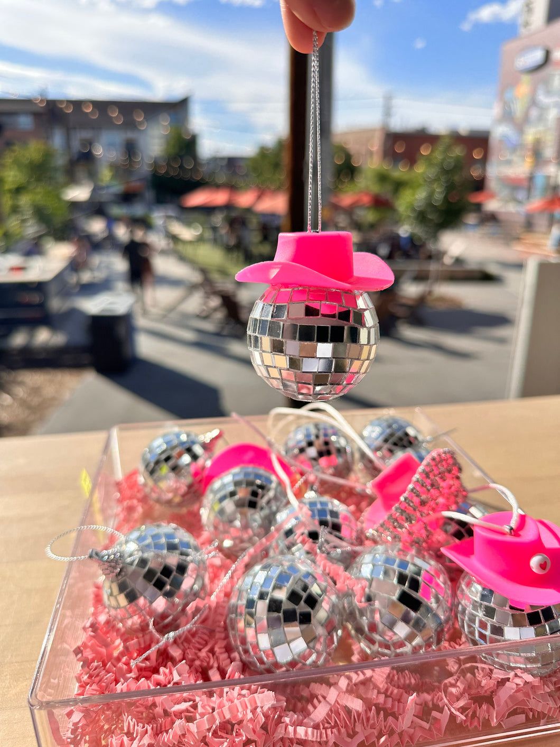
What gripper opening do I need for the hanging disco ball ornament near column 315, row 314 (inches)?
2.6 inches

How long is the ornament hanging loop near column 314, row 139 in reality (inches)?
3.0 inches

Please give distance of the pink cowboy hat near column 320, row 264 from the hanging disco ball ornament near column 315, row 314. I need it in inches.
0.8 inches

